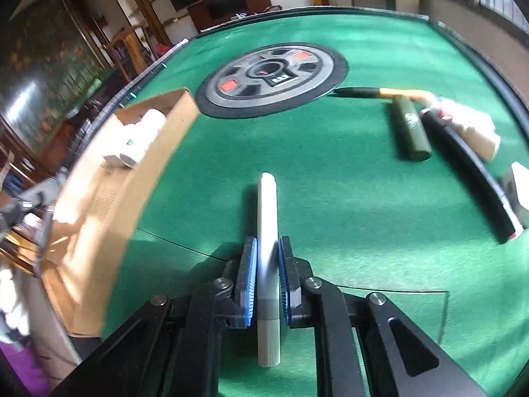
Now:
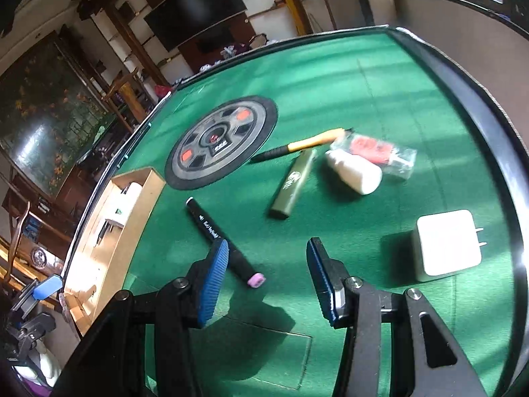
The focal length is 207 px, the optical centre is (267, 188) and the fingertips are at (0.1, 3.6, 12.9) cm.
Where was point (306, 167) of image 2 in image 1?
[414, 113]
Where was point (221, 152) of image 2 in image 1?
[285, 84]
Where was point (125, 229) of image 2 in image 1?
[142, 163]
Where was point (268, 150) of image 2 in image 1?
[355, 87]
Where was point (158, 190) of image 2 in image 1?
[189, 117]
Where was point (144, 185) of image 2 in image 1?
[173, 110]
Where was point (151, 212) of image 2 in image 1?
[178, 143]
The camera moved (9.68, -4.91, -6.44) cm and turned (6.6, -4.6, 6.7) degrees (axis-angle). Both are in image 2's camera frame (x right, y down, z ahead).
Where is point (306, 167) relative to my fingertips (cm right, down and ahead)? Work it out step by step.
Same point in image 1: (414, 113)
Lens distortion: too large to triangulate
Depth: about 21.6 cm
Right of the camera = (x - centre x) * depth / focal length = (306 - 267) * 21.6 / 207 = 4.1 cm
Down from the camera = (y - centre y) * depth / focal length = (167 - 188) * 21.6 / 207 = -2.2 cm
From the fingertips = (right, down, depth) - fingertips = (4.1, -2.2, 21.6) - (0.1, 3.6, 12.9) = (4.0, -5.8, 8.7) cm
Would closing now pinch that exact spot? no
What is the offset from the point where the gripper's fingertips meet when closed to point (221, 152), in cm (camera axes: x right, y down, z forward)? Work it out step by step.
Same point in image 1: (285, 84)
Lens distortion: small
Corrected for the turn = (285, 84) rotated by (-6.6, 4.6, -6.7) degrees = (290, 109)
Parallax in x = 290 - 221 = 69 px
Pixels from centre = 290 - 267 = 23 px
Depth = (focal length * move right - pixels from centre * move ahead) / parallax = (207 * 9.68 - 23 * (-6.44)) / 69 = (2003.76 - (-148.12)) / 69 = 2151.88 / 69 = 31.2 cm
Right of the camera: about -7.1 cm
Down from the camera: about -5.5 cm
From the fingertips = (right, down, depth) - fingertips = (-7.1, -5.5, 31.2) - (0.1, 3.6, 12.9) = (-7.2, -9.1, 18.3) cm
Would closing now pinch that exact spot? no
